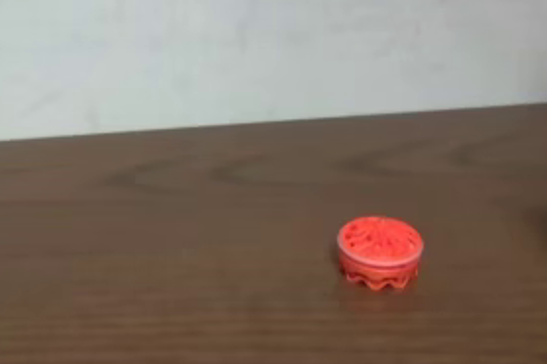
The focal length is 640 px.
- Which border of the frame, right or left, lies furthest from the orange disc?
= left
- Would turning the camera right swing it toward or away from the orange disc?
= toward
